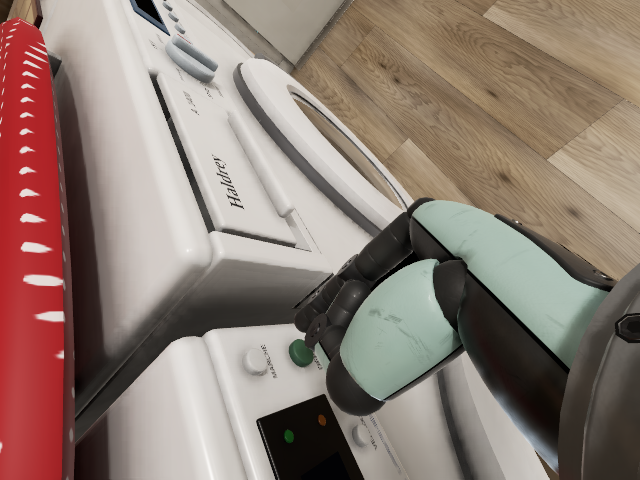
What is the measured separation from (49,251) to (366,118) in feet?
3.66

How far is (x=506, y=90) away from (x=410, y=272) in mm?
1038

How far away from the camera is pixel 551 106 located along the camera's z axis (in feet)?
2.67

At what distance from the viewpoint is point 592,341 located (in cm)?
4.3

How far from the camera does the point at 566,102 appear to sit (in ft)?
2.62

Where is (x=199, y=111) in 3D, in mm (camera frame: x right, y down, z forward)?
(-108, -115, 284)

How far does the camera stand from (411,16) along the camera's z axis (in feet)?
3.64

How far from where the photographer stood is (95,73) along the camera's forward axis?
30.7cm

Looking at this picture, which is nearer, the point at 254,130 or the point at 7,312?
the point at 7,312

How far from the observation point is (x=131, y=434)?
6.48 inches

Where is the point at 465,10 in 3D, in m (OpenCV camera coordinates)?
(0.456, -0.719, 0.996)

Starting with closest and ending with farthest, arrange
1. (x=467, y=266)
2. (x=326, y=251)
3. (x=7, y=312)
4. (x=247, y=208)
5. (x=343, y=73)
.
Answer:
(x=467, y=266)
(x=7, y=312)
(x=247, y=208)
(x=326, y=251)
(x=343, y=73)

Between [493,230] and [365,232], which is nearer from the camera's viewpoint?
[493,230]

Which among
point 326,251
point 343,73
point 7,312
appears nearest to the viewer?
point 7,312

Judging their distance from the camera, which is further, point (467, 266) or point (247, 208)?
point (247, 208)

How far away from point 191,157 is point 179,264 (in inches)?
3.64

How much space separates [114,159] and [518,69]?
103.3 centimetres

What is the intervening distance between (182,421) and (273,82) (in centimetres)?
44.0

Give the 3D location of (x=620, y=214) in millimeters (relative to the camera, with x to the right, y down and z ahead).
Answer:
(666, -56, 704)

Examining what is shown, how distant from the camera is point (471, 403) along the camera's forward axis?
292mm

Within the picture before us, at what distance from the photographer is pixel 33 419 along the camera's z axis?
0.454 feet

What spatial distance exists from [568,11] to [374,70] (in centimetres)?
56.1

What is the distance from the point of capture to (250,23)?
120.2cm
